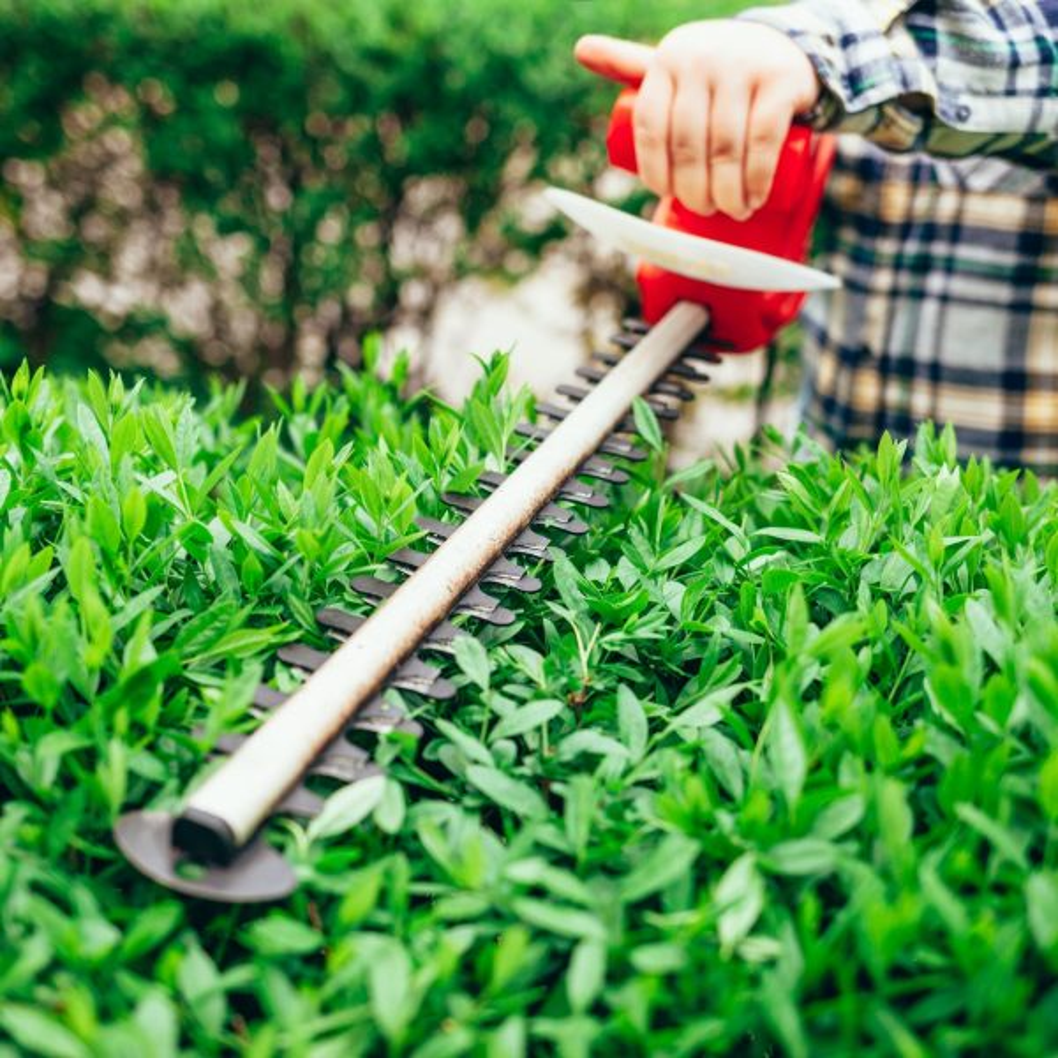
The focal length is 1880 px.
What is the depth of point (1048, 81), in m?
1.033
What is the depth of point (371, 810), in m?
0.715
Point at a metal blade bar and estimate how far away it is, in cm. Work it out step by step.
Pixel: (409, 614)
Endpoints: (187, 852), (700, 307)
Size in pixels = sqrt((700 - 187)**2 + (852 - 307)**2) = 748 px
Physical size ~ 30.2 cm
Distance = focal length * physical size / size in pixels = 1880 * 30.2 / 748 = 75.9 cm
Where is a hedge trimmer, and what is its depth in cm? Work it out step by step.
Pixel: (496, 529)
Endpoints: (178, 889), (827, 141)
Size in pixels = sqrt((827 - 178)**2 + (889 - 141)**2) = 990 px
Physical size ~ 44.2 cm
Distance = focal length * physical size / size in pixels = 1880 * 44.2 / 990 = 83.9 cm
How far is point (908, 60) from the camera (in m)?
0.996
